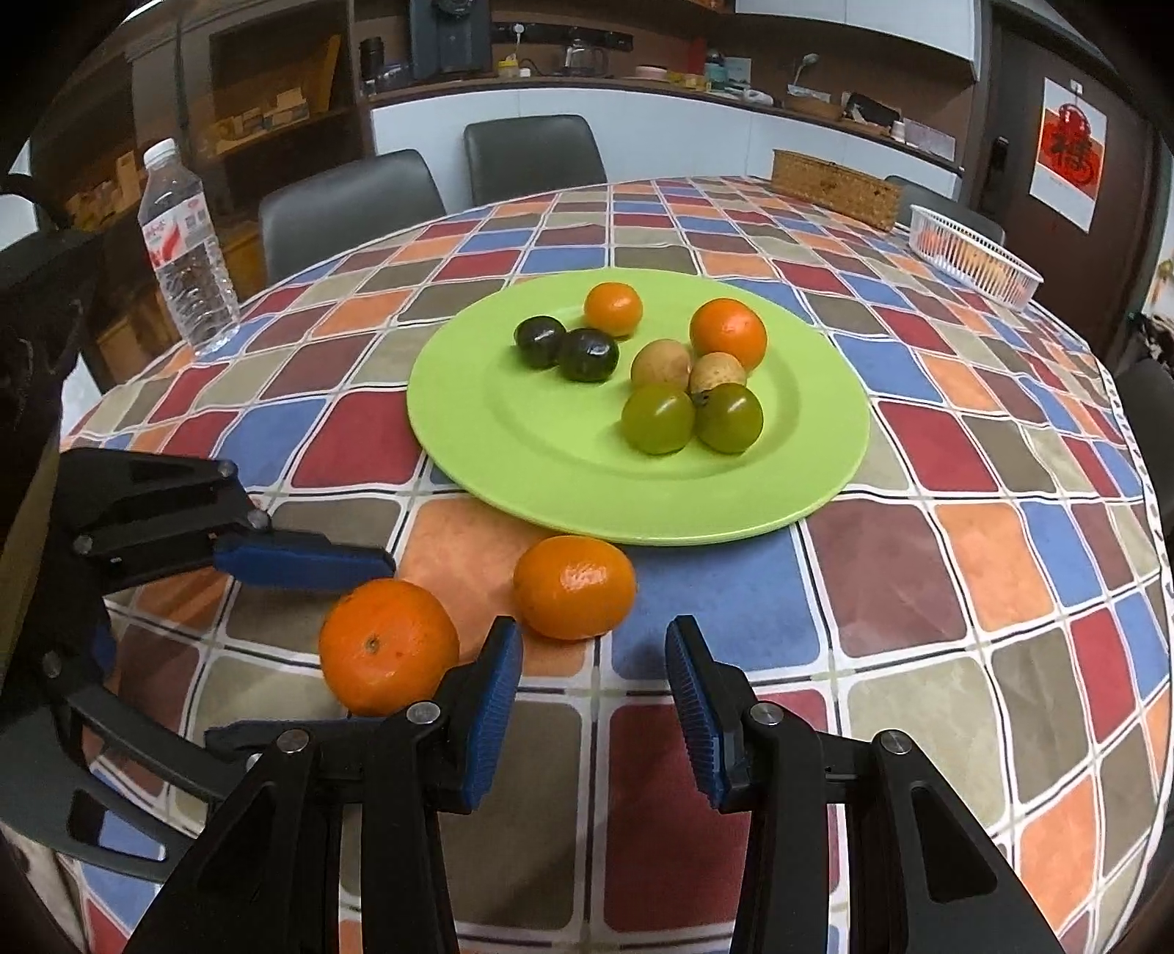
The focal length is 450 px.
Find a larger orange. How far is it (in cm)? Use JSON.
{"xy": [387, 644], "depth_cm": 10.0}
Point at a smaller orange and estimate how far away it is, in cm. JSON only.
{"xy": [574, 585], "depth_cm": 12.0}
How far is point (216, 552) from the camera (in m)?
0.098
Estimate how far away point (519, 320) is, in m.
0.240
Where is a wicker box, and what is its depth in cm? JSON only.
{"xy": [837, 188], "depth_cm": 58.9}
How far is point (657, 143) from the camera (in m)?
1.123
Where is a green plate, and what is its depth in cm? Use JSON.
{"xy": [529, 456], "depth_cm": 16.7}
